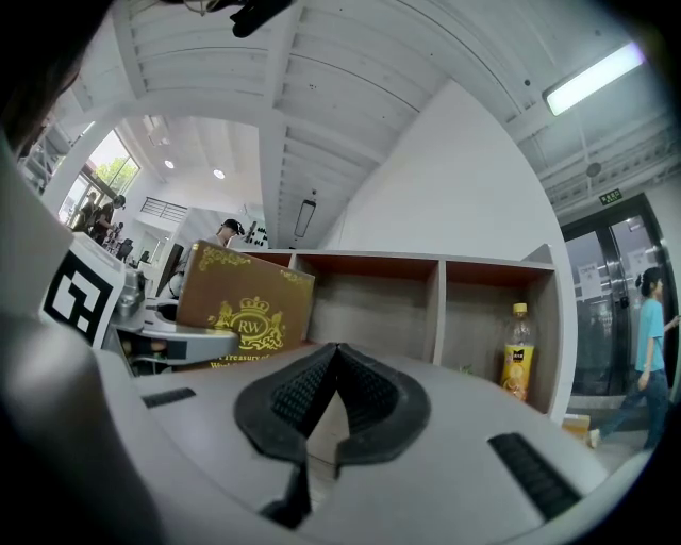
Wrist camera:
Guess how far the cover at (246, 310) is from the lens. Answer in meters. 0.157 meters
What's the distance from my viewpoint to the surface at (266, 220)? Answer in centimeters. 296.8 centimeters
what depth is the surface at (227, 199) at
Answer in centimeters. 480.7 centimeters
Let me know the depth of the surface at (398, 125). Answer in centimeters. 117.1 centimeters
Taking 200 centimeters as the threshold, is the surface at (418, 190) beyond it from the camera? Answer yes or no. no
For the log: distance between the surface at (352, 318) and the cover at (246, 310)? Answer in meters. 0.288 meters
